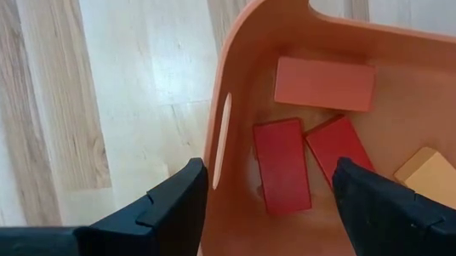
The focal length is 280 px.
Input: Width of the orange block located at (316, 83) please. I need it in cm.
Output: Around 2.9 centimeters, I'd say.
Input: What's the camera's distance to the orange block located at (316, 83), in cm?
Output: Maybe 17.6 centimeters.
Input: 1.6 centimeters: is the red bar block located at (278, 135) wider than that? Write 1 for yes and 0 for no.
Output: 1
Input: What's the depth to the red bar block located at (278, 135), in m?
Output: The camera is 0.185 meters from the red bar block located at (278, 135).
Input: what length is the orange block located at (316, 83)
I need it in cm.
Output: Roughly 6.3 centimeters.
